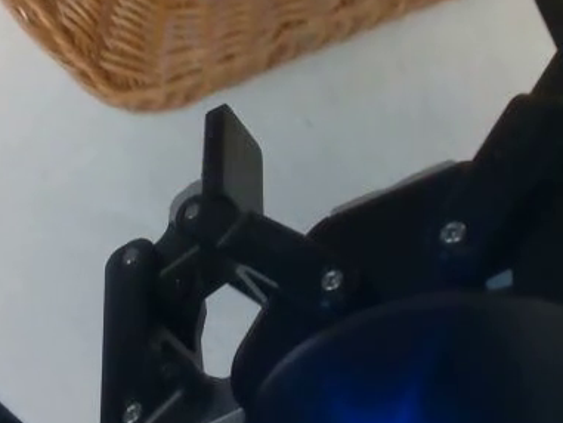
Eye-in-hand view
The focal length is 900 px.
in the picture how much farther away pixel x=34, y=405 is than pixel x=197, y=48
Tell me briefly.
Estimated 10.2 inches.
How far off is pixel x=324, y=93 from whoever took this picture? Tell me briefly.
Looks like 17.9 inches.
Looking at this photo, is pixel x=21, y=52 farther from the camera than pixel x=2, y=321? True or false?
false
